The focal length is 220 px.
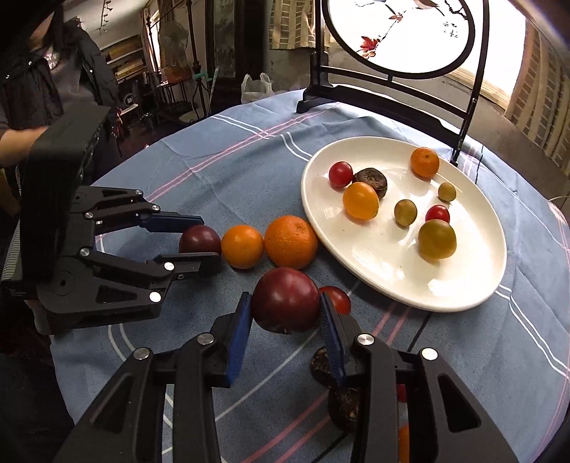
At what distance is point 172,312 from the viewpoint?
0.535 feet

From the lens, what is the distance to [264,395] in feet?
0.415

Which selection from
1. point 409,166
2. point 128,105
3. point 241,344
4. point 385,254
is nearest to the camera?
point 241,344

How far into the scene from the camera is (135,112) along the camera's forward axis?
98.90 inches

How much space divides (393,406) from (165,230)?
7.83 inches

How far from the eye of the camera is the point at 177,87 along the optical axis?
229.2 centimetres

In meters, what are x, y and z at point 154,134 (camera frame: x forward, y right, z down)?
(2.221, -1.713, -1.400)

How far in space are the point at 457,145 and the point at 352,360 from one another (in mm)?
435

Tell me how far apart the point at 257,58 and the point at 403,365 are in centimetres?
170.6

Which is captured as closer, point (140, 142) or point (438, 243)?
point (438, 243)

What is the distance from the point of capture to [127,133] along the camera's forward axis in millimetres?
2410

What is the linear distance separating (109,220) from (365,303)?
0.220 metres

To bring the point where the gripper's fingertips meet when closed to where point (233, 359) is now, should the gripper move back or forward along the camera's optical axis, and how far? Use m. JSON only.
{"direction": "back", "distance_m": 0.056}

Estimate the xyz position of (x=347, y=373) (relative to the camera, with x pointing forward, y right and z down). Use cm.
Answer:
(6.4, 2.1, 4.5)

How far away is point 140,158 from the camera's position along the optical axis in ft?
1.075

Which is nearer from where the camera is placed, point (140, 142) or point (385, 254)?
point (385, 254)

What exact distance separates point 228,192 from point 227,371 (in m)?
0.222

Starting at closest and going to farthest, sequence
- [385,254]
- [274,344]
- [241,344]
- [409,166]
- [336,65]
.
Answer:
[241,344] < [274,344] < [385,254] < [409,166] < [336,65]

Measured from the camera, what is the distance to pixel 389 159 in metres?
0.276

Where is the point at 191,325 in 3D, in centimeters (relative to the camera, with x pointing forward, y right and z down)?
(15.8, -7.7, 6.8)

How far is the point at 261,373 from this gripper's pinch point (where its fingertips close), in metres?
0.061

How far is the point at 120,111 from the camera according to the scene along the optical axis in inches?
67.12

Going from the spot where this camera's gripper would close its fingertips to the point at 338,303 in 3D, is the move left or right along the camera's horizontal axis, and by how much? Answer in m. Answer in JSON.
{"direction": "right", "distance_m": 0.035}

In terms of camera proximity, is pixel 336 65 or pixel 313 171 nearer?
pixel 313 171

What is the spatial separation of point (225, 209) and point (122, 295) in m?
0.156

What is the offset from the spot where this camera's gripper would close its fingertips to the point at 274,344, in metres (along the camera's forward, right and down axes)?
(0.022, -0.010, 0.039)

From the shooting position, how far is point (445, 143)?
30.9 centimetres
